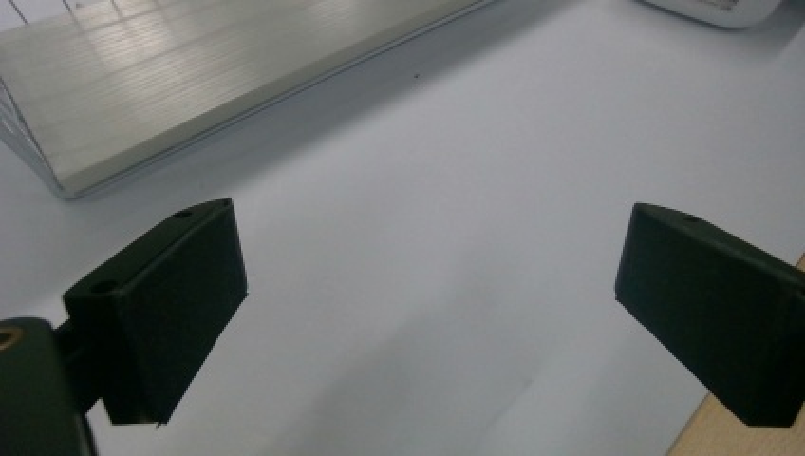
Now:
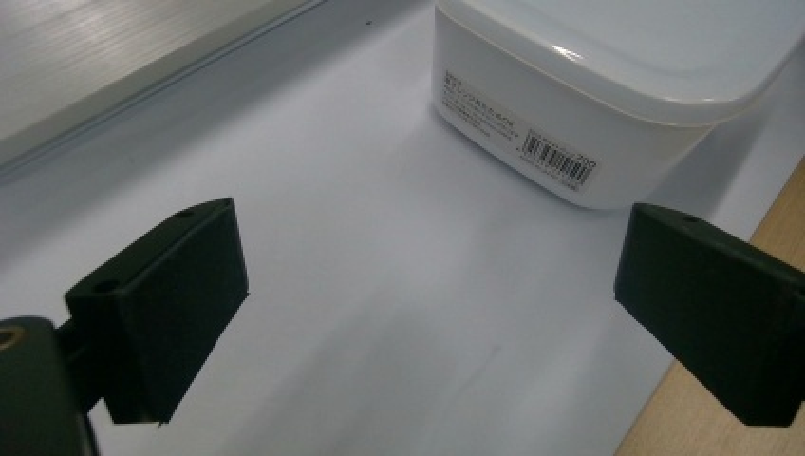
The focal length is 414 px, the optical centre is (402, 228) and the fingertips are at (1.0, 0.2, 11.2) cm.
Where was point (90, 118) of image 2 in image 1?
[169, 147]
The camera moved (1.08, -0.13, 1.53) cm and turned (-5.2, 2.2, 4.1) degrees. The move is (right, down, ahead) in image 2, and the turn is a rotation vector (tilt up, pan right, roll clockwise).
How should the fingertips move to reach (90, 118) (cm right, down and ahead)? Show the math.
Same point in image 1: (169, 147)
Lens distortion: small
Corrected for the turn = (169, 147) rotated by (5.2, -2.2, -4.1) degrees = (136, 123)
Parallax in x = 136 − 90 = 46 px
Pixels from centre = 136 − 402 = -266 px
Depth = (focal length × move right − pixels from centre × move ahead) ÷ parallax = (414 × 1.08 − (-266) × 1.53) ÷ 46 = (447.12 − (-406.98)) ÷ 46 = 854.1 ÷ 46 = 18.6 cm
Right of the camera ≈ -14.2 cm
Down from the camera ≈ -5.0 cm
Offset = (right, down, depth) − fingertips = (-14.2, -5.0, 18.6) − (1.0, 0.2, 11.2) = (-15.2, -5.2, 7.4) cm
Between the fingers? no
